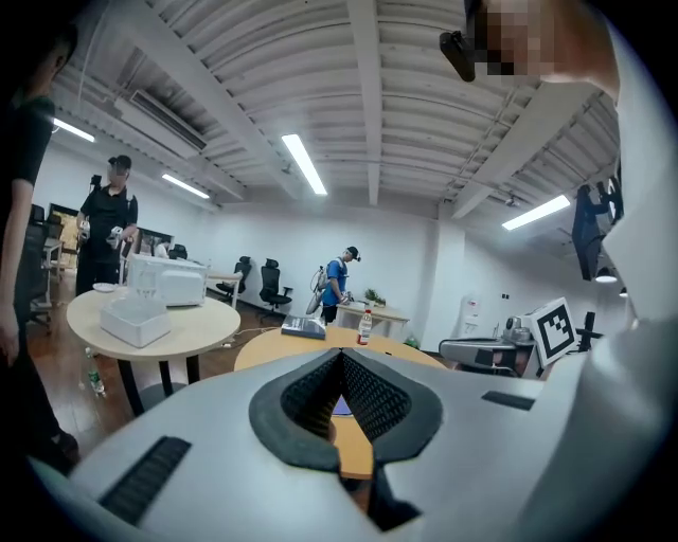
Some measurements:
Between pixel column 222, row 353 and pixel column 267, row 299, which is further from where the shot was taken? -> Pixel column 267, row 299 is further away.
What depth does the camera see pixel column 204, row 367 at? -> Depth: 1.15 metres.
Estimate the camera's range to pixel column 464, row 218. -> It's roughly 2.72 metres from the lens.
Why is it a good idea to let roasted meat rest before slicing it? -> Resting helps the meat keep its juices so that it stays moist when cut.
So how far away from us is the spot seen at column 341, row 405 in this picture? -> It's roughly 0.38 metres from the lens.
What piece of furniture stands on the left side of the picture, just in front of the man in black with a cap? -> It is a table with a light wooden top and dark legs.
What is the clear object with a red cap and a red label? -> It is a bottle.
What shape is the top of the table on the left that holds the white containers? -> The tabletop is round.
